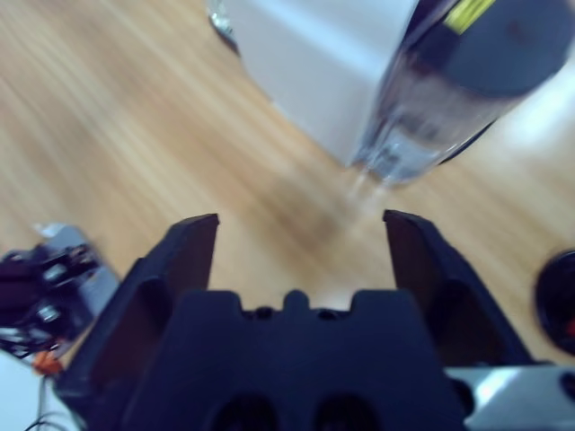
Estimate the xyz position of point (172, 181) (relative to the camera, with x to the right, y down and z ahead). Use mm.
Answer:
(-145, -55, 316)

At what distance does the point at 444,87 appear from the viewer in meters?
0.14

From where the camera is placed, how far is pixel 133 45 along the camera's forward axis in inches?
13.73

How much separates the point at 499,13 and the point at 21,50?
57.3 cm

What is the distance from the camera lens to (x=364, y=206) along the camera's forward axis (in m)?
0.30

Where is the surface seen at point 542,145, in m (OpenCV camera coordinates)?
(0.281, -0.094, 0.297)

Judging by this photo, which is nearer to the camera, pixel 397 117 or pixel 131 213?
pixel 397 117

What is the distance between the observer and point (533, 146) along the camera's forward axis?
29.7 cm

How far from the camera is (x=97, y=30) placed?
35.7cm

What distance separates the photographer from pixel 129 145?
326mm

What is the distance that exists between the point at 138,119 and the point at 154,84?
50 millimetres

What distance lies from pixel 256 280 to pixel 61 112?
337 mm

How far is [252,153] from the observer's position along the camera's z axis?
1.036 ft

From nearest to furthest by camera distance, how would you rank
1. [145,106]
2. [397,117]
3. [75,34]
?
[397,117] < [145,106] < [75,34]

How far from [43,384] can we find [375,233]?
410 millimetres

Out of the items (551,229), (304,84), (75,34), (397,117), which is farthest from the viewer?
(75,34)

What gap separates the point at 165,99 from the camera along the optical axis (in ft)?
1.09

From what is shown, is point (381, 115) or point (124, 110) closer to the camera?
point (381, 115)

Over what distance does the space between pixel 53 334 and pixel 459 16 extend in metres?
0.42

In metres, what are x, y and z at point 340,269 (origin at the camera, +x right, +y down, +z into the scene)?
(0.050, 0.045, 0.290)

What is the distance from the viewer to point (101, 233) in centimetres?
31.0

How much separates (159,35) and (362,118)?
321 mm
